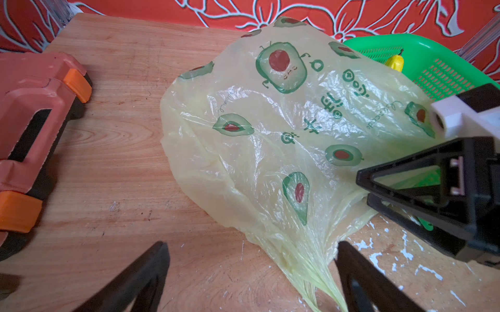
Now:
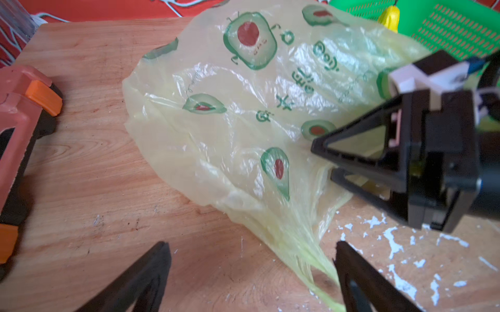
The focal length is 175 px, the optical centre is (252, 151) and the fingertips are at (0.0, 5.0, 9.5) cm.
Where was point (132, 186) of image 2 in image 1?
[148, 179]
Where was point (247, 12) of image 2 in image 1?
[278, 42]
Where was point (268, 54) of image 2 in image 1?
[298, 79]
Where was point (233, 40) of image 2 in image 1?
[265, 66]
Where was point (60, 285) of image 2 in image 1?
[75, 261]
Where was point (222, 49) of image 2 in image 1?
[254, 74]
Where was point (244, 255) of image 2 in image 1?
[244, 258]
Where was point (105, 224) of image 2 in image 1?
[120, 211]
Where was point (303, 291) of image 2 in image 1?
[293, 298]
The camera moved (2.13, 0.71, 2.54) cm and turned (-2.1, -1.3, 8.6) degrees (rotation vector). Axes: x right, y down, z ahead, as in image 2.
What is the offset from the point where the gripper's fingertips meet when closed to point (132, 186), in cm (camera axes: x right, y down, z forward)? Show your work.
Same point in image 1: (148, 179)
Lens distortion: small
Corrected for the turn = (148, 179) rotated by (2.1, 1.3, -8.6) degrees = (159, 187)
Disparity in x = 159 − 132 = 27 px
Pixels from centre = 159 − 252 = -93 px
Depth = (focal length × move right − pixels from centre × move ahead) / disparity = (175 × 2.13 − (-93) × 2.54) / 27 = (372.75 − (-236.22)) / 27 = 608.97 / 27 = 22.6 cm
Right of the camera ≈ -15.6 cm
Down from the camera ≈ 4.3 cm
Offset = (right, down, depth) − fingertips = (-15.6, 4.3, 22.6) − (0.0, 5.0, 9.5) = (-15.6, -0.7, 13.1) cm
If I closed now, would that point be between the fingertips? no
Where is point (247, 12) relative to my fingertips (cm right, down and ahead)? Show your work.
Same point in image 1: (278, 42)
Lens distortion: small
Corrected for the turn = (278, 42) rotated by (2.1, 1.3, -8.6) degrees = (265, 30)
Disparity in x = 265 − 247 = 18 px
Pixels from centre = 265 − 252 = 13 px
Depth = (focal length × move right − pixels from centre × move ahead) / disparity = (175 × 2.13 − 13 × 2.54) / 18 = (372.75 − 33.02) / 18 = 339.73 / 18 = 18.9 cm
Right of the camera ≈ -0.6 cm
Down from the camera ≈ -14.0 cm
Offset = (right, down, depth) − fingertips = (-0.6, -14.0, 18.9) − (0.0, 5.0, 9.5) = (-0.6, -19.0, 9.4) cm
If I closed now, would that point be between the fingertips? no
